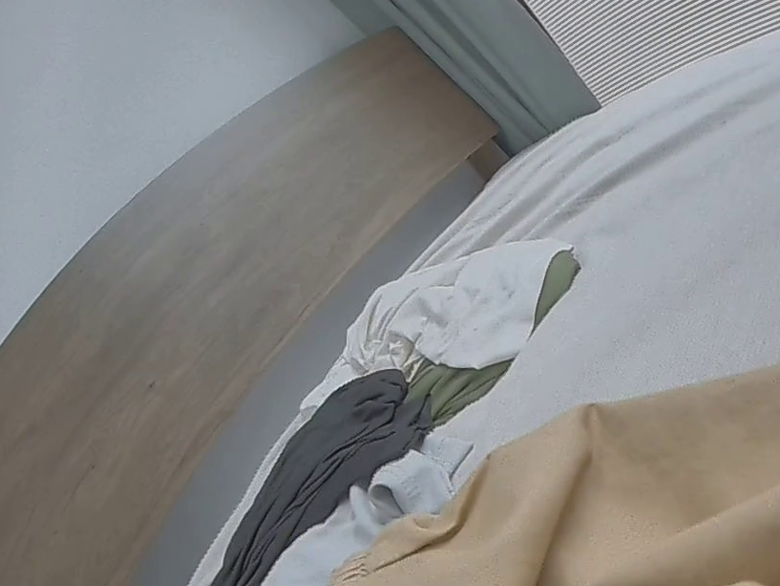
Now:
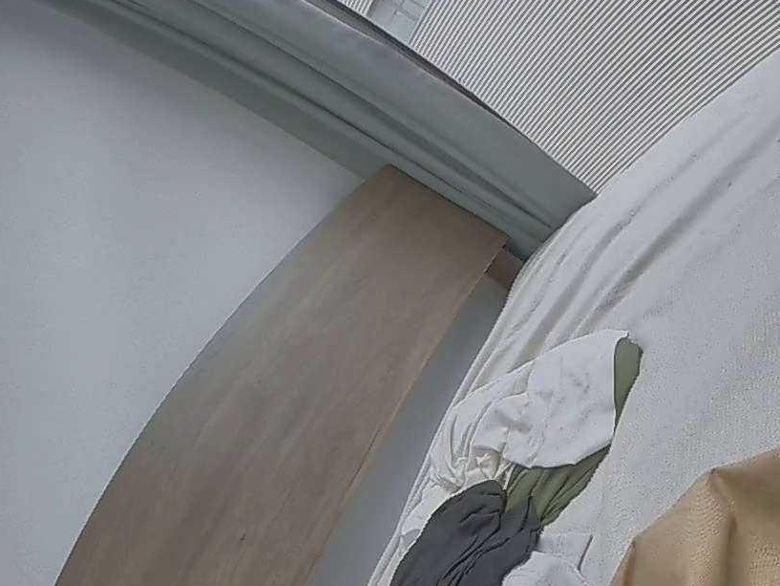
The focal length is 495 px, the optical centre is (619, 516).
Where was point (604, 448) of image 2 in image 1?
[510, 359]
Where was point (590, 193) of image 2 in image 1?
[595, 105]
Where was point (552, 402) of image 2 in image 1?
[475, 301]
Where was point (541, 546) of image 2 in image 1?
[423, 446]
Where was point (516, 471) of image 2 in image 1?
[422, 365]
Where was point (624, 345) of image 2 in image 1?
[563, 258]
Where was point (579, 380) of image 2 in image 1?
[507, 284]
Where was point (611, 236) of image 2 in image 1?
[596, 150]
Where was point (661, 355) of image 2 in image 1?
[595, 275]
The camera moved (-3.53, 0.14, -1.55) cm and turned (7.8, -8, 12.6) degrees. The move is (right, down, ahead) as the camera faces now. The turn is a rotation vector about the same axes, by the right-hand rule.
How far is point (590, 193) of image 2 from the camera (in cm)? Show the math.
In image 1: (595, 105)
Lens distortion: too large to triangulate
Estimated depth ≈ 108.1 cm
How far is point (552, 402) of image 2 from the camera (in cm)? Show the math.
In image 1: (475, 301)
Lens distortion: too large to triangulate
Estimated depth ≈ 44.2 cm
